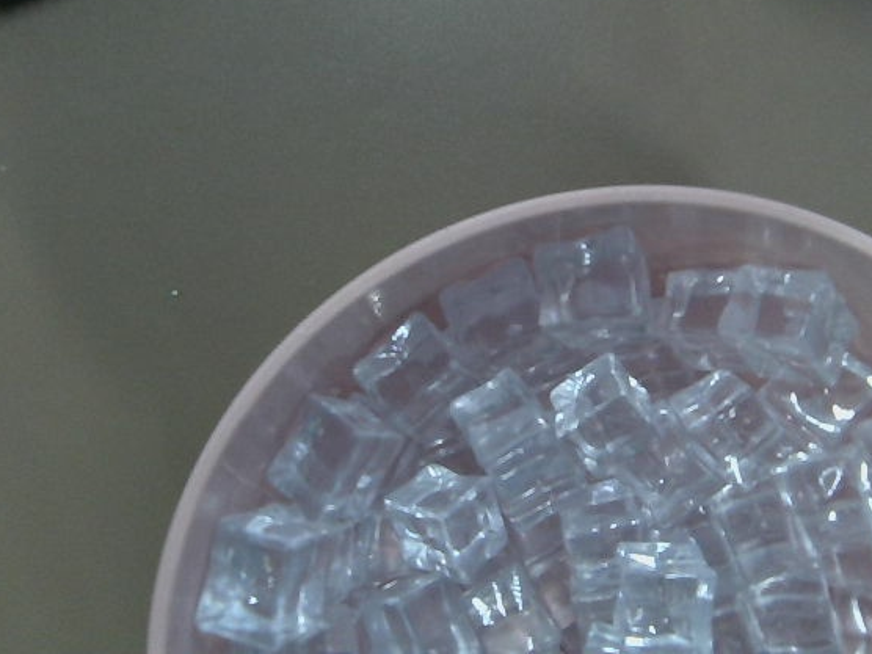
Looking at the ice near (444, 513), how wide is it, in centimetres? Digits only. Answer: 3
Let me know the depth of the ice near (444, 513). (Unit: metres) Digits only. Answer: 0.19
